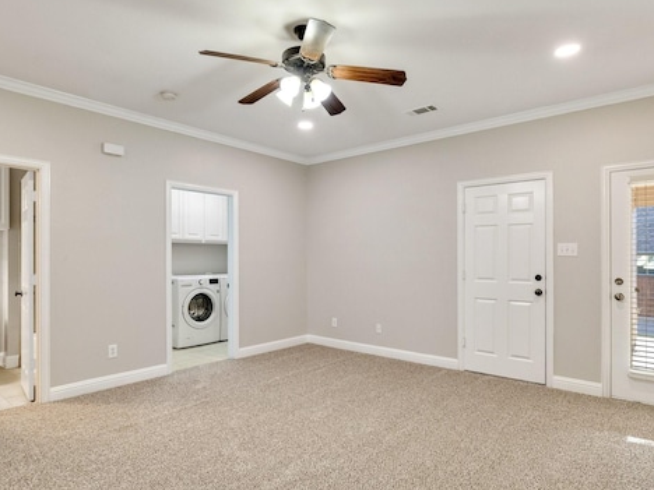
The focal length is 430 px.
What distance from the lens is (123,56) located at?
297cm

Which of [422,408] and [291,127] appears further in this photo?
[291,127]

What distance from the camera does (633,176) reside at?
3.60m

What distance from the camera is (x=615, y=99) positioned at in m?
3.66

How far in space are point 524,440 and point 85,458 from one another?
2.80 m

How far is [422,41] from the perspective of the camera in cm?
279

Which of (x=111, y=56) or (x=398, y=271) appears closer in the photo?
(x=111, y=56)

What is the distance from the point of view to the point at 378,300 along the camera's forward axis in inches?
207

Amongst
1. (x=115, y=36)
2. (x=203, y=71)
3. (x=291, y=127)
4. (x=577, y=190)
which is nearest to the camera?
(x=115, y=36)

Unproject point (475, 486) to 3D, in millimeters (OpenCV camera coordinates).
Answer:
(795, 1294, 2255)

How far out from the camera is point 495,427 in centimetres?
303

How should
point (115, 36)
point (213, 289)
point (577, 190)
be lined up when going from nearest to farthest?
point (115, 36), point (577, 190), point (213, 289)

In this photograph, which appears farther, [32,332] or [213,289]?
[213,289]

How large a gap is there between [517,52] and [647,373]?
2764 mm

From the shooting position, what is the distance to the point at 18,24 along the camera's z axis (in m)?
2.56

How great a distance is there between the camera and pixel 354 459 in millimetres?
2553

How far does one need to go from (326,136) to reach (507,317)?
8.99 ft

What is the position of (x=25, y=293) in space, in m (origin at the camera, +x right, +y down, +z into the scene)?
(-2.65, 0.43, 3.72)

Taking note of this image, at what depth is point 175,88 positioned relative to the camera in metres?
3.52

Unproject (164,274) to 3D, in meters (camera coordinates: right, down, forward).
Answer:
(-1.68, 0.31, 4.39)

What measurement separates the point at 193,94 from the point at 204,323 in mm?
3301

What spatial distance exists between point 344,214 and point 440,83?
7.97 ft

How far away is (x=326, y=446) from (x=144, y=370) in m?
2.31
